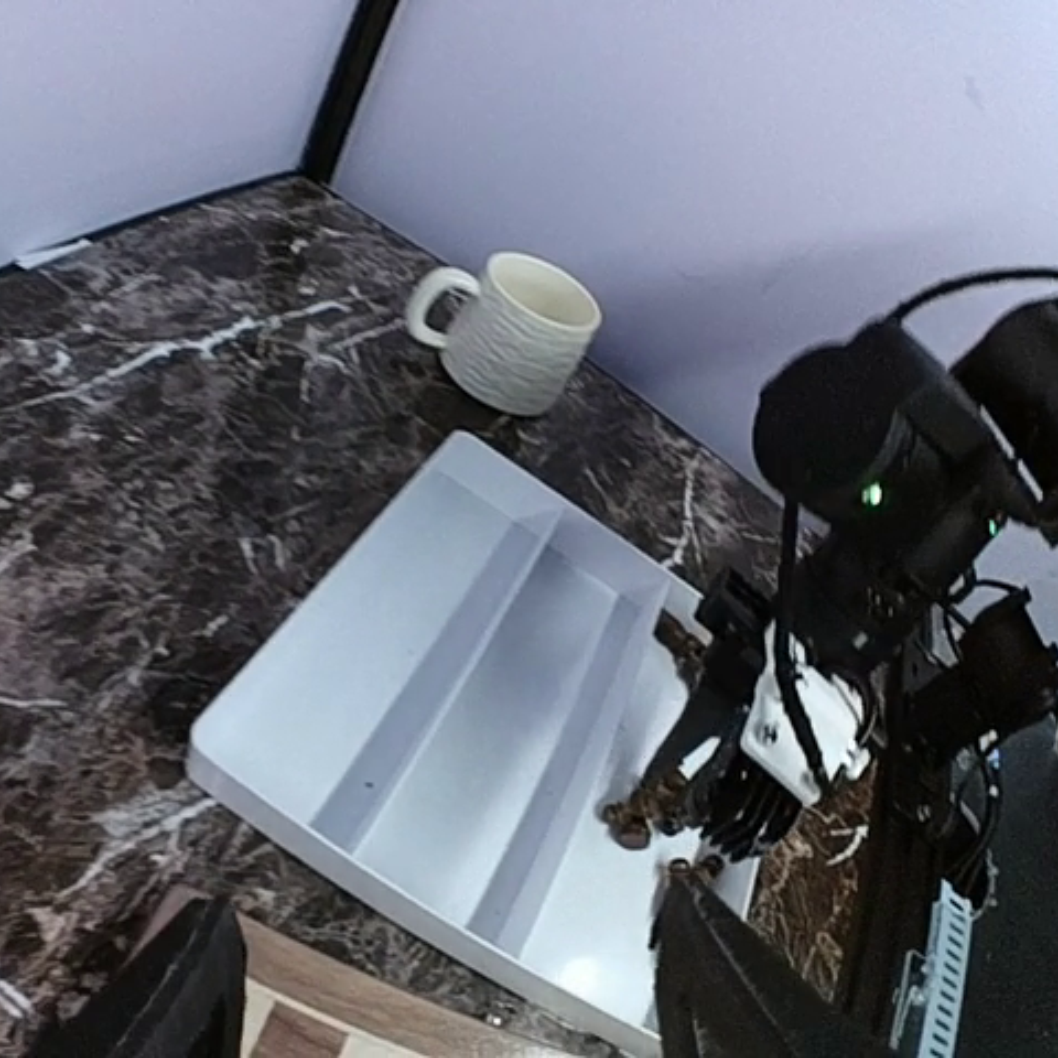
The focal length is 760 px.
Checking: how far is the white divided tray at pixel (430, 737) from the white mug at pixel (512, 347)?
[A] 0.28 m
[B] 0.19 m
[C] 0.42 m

A

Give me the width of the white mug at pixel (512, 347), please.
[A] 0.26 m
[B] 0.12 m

B

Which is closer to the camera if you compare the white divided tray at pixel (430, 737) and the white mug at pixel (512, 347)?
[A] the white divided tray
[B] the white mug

A

